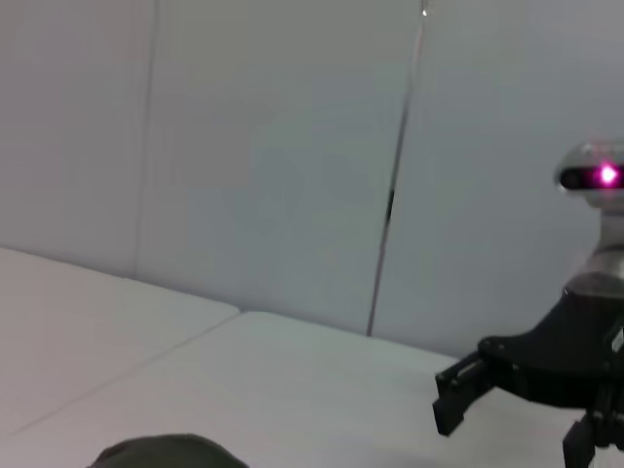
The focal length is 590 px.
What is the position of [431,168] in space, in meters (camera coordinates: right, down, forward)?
(0.154, -0.085, 0.726)

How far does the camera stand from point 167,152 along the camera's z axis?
83.8 cm

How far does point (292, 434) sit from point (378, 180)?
35.8 centimetres

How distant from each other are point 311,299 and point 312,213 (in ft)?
0.389

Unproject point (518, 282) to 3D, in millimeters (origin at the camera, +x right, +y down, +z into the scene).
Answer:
(253, 53, 710)

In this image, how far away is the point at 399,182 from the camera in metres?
0.742

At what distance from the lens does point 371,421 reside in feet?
1.785

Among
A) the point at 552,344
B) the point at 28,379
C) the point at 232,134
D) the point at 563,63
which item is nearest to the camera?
the point at 552,344

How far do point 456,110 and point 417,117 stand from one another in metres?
0.046

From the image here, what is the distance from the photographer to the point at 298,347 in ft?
2.306

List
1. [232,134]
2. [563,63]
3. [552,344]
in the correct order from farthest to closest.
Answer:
1. [232,134]
2. [563,63]
3. [552,344]

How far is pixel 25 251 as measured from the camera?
943 mm

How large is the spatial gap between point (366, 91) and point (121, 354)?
42.0 cm

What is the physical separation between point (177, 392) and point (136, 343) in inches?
4.82

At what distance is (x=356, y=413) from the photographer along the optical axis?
0.556 m

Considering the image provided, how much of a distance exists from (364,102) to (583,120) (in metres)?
0.250

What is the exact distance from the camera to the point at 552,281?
0.697m

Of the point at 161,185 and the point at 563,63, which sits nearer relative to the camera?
the point at 563,63

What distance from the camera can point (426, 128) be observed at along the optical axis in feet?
2.367

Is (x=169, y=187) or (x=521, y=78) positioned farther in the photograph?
(x=169, y=187)

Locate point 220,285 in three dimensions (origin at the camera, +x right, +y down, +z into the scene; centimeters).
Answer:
(-12.0, 6.8, 84.5)

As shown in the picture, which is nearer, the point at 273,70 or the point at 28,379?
the point at 28,379

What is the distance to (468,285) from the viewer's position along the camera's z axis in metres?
0.732
